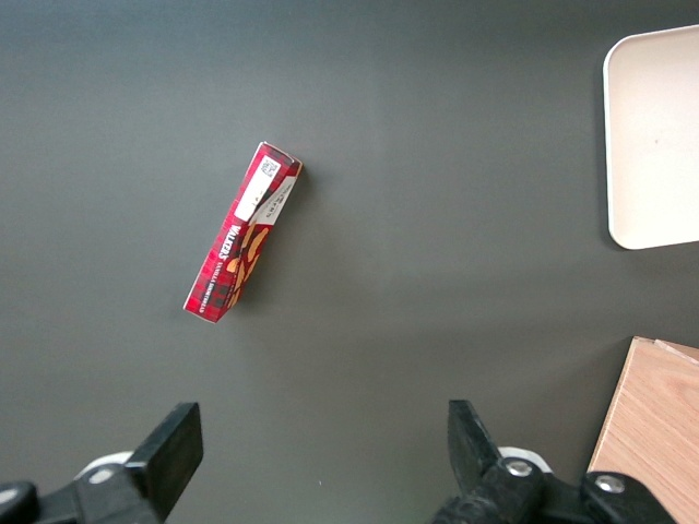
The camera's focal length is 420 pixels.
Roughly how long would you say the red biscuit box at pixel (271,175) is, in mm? 207 mm.
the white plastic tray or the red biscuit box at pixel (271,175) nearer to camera The red biscuit box.
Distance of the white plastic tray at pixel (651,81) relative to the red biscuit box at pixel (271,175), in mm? 489 mm.
